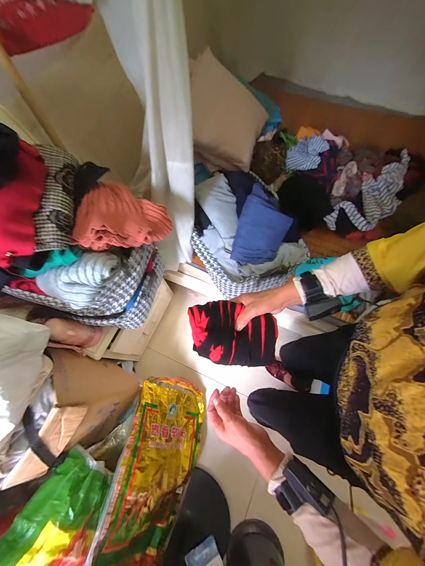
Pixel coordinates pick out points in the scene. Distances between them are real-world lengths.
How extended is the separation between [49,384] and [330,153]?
1395 millimetres

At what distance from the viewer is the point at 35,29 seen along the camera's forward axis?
485 mm

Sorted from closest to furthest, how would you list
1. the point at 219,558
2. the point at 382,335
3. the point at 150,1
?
the point at 382,335
the point at 150,1
the point at 219,558

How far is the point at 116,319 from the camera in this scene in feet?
2.355

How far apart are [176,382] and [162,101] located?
3.588 feet

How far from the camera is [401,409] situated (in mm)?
221

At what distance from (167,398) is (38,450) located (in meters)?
0.520

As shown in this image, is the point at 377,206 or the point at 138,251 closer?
the point at 138,251

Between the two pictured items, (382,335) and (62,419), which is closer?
(382,335)

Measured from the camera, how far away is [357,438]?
280mm

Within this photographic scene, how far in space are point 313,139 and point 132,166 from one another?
84.6 cm

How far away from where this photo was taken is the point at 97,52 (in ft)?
1.837

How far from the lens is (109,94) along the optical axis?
0.661 m

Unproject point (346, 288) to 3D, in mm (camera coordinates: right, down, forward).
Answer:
(270, 11, 441)

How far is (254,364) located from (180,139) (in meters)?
0.543

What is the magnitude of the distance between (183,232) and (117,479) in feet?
2.973

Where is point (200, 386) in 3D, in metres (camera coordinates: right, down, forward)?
(-0.068, 0.582, 1.231)

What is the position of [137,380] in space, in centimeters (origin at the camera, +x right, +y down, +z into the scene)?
(-36.3, 46.9, 105.0)

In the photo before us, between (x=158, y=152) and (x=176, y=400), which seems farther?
(x=176, y=400)

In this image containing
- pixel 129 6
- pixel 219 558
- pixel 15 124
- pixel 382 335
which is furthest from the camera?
pixel 219 558

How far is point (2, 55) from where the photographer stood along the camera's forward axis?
465 millimetres

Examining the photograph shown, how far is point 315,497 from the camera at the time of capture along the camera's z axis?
31.8 centimetres

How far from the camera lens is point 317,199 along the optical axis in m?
1.006
